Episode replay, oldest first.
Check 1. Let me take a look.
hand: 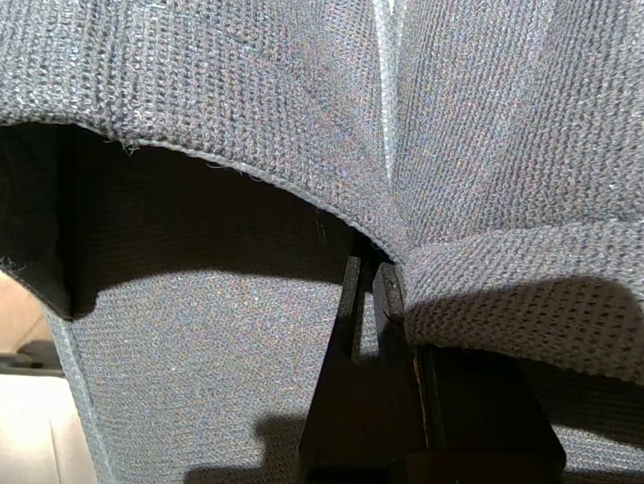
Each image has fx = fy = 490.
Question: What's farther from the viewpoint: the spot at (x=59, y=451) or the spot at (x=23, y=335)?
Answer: The spot at (x=23, y=335)

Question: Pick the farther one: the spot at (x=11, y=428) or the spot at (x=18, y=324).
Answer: The spot at (x=18, y=324)

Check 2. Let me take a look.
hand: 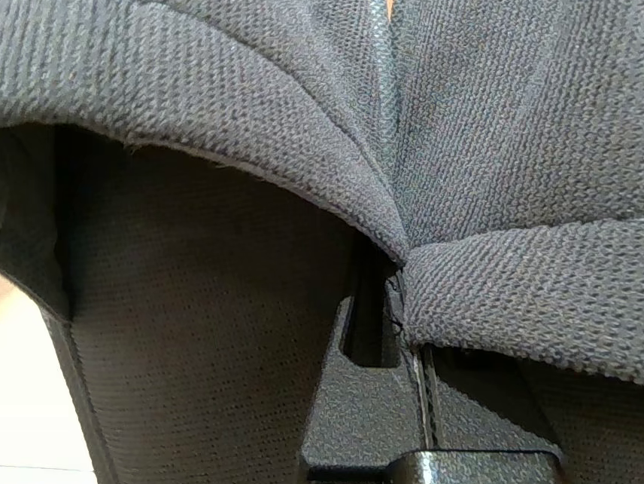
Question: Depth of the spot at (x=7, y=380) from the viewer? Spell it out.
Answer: Eight hundred twenty-eight millimetres

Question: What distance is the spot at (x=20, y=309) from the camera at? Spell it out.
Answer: Nine hundred twenty-five millimetres

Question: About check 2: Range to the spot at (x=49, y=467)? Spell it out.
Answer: Seven hundred thirty-six millimetres

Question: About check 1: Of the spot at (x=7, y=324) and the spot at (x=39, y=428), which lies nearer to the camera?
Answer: The spot at (x=39, y=428)

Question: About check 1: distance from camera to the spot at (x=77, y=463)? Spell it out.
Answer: Three hundred eighty-one millimetres

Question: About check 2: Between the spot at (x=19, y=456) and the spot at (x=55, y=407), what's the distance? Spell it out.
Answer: Seventy-eight millimetres

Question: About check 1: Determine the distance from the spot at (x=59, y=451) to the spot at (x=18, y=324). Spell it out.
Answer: Three hundred twenty-nine millimetres

